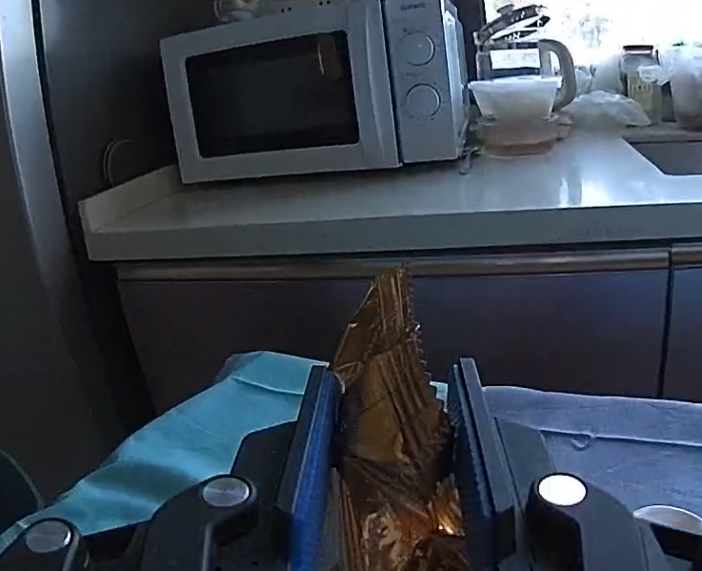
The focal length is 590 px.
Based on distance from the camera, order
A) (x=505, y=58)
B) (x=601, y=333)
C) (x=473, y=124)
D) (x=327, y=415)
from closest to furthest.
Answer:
(x=327, y=415) → (x=601, y=333) → (x=473, y=124) → (x=505, y=58)

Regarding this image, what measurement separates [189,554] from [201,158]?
0.87m

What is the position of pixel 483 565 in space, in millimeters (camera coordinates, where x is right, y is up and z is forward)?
(17, -37, 69)

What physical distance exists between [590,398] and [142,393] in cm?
69.9

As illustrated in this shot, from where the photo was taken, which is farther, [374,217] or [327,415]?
[374,217]

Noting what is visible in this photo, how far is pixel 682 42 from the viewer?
988 millimetres

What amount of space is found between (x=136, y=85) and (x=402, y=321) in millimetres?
884

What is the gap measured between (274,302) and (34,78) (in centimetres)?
43.1

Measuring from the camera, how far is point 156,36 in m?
0.91

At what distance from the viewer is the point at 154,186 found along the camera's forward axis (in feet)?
2.86

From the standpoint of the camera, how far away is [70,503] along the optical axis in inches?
13.69

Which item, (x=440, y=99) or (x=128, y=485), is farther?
(x=440, y=99)

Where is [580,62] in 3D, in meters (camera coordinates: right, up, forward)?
(0.463, 0.448, 1.059)

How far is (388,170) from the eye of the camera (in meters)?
0.84

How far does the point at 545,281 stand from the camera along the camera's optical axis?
0.61 meters

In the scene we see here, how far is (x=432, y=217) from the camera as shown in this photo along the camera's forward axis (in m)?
0.62

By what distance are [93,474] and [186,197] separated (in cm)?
54.8

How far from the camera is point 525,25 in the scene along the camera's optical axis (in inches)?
38.06

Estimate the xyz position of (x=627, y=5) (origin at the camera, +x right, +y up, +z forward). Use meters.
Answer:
(0.567, 0.572, 1.009)

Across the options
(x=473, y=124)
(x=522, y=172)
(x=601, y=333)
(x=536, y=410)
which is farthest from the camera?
(x=473, y=124)

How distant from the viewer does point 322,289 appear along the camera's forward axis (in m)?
0.68

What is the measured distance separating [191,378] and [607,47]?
3.276 ft

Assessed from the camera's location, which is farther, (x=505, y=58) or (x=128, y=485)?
(x=505, y=58)
